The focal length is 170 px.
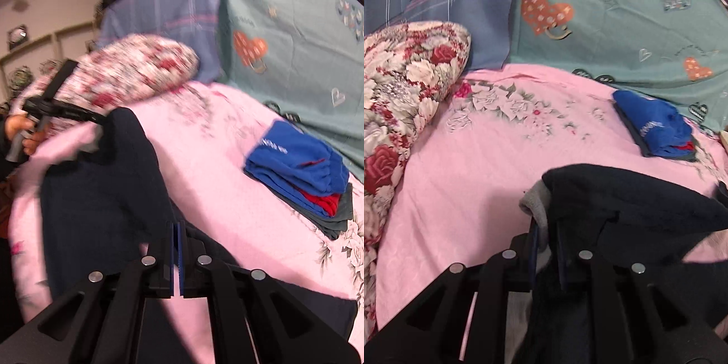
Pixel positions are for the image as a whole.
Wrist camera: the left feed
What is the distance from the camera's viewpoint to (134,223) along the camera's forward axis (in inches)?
9.40

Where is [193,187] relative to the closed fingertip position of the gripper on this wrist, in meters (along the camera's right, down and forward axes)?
(0.023, -0.027, 0.180)

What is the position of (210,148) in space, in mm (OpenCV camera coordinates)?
(65, -75, 383)

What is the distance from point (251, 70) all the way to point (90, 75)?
0.60 m

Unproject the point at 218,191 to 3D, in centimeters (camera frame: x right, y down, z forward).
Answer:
(6.5, 1.7, 30.4)

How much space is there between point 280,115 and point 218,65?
297 millimetres

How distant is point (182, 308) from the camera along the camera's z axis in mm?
173

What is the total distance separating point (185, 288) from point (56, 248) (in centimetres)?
24.8

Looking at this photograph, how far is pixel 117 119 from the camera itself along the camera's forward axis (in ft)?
0.95

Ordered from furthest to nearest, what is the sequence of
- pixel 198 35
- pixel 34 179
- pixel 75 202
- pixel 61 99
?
pixel 198 35
pixel 61 99
pixel 34 179
pixel 75 202

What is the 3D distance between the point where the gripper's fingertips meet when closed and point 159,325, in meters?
0.14

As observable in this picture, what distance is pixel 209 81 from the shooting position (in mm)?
581

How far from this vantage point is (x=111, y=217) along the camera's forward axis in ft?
0.80

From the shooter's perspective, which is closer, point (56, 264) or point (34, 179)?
point (56, 264)

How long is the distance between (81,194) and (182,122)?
0.32 m

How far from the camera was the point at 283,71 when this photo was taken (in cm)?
39.2

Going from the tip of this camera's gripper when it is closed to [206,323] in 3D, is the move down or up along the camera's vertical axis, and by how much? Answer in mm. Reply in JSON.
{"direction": "down", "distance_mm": 138}

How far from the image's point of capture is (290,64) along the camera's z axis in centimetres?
35.7

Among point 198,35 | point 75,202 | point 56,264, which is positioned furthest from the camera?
point 198,35

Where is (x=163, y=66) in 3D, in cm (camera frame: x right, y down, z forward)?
(-6.5, -42.8, 53.3)

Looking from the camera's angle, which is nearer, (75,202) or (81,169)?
(75,202)

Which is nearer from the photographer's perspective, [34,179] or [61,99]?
[34,179]

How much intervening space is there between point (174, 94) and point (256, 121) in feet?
1.04

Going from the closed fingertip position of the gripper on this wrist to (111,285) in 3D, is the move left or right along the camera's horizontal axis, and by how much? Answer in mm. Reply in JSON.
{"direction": "left", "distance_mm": 28}

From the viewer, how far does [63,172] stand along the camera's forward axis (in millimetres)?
302

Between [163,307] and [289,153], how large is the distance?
1.052 feet

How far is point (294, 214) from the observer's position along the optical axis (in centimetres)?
26.2
